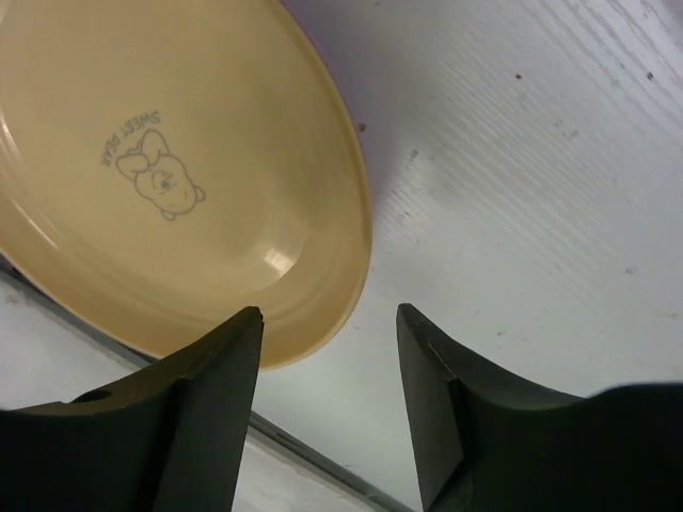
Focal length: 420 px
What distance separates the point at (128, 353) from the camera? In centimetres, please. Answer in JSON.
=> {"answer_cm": 29.4}
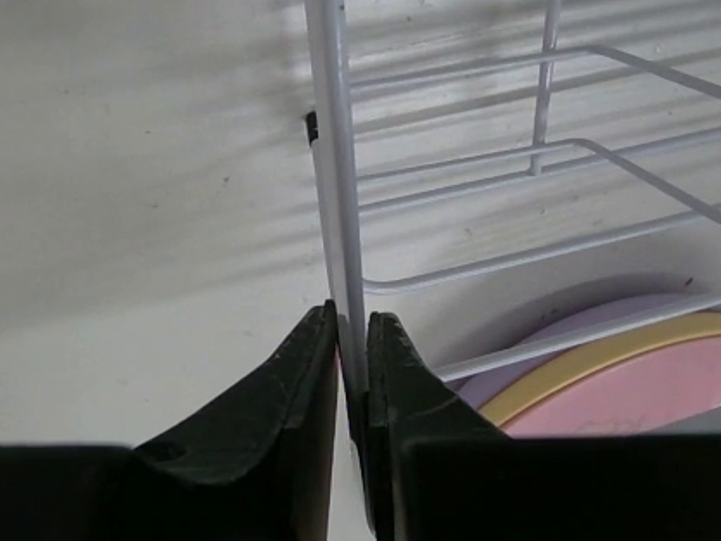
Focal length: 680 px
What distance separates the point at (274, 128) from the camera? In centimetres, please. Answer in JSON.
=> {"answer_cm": 19.5}
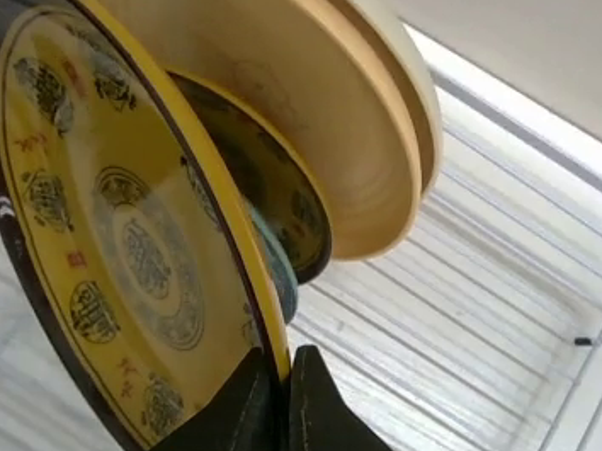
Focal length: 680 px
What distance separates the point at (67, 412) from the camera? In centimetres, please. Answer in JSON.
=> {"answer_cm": 38.8}
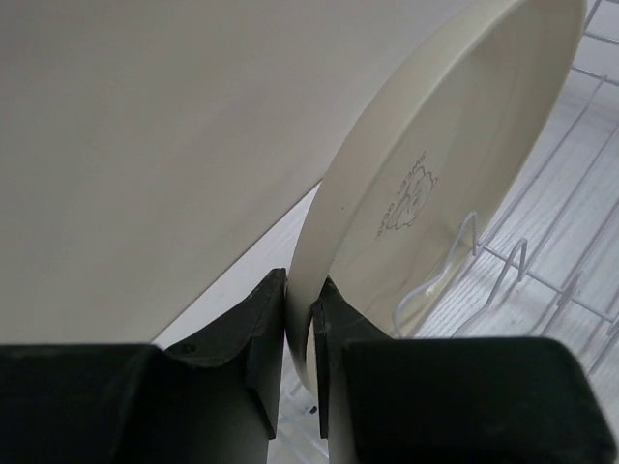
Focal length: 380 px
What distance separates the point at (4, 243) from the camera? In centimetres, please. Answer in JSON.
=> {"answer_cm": 18.2}
